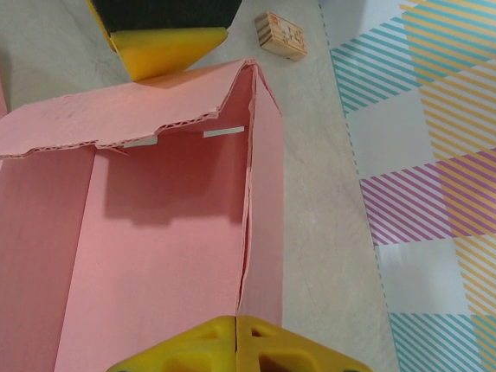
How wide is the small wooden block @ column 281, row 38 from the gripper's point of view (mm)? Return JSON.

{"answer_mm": 34}

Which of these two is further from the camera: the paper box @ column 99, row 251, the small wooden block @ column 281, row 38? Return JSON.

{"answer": "small wooden block"}

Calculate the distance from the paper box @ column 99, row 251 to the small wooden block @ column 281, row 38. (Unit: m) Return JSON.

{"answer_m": 0.259}

